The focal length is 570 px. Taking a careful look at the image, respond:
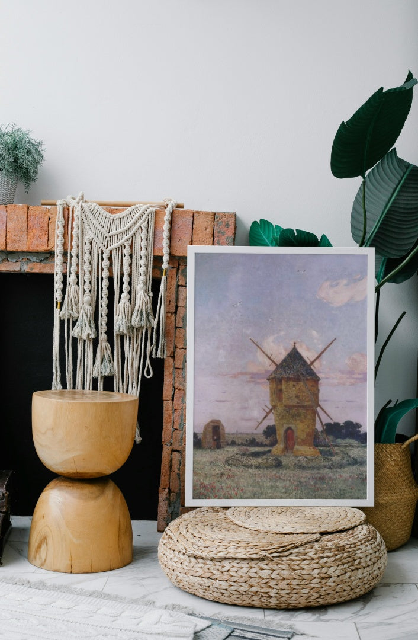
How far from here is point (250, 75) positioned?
94.7 inches

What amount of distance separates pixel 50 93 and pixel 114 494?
167 centimetres

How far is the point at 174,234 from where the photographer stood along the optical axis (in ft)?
7.18

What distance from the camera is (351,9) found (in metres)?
2.41

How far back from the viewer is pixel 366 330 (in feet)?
6.59

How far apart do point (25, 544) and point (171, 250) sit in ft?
3.94

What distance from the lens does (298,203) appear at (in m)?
2.42

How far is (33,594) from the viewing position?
1.60 meters

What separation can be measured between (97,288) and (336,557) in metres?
1.32

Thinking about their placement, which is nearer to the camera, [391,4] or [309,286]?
[309,286]

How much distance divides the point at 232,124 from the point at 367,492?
5.10ft

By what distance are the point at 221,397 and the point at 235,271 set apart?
45 cm

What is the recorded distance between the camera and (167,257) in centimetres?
217

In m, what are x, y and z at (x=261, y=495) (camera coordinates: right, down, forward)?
(0.18, 0.61, 1.99)

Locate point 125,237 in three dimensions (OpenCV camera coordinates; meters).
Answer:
(-0.32, -0.31, 2.16)

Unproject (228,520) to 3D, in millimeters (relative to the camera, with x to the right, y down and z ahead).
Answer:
(64, 646, 1842)

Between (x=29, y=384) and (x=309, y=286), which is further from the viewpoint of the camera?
(x=29, y=384)

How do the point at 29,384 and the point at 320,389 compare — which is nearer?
the point at 320,389

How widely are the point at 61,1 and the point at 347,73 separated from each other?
1250 mm

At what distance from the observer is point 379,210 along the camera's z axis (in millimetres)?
2150

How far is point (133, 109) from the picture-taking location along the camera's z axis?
7.91ft
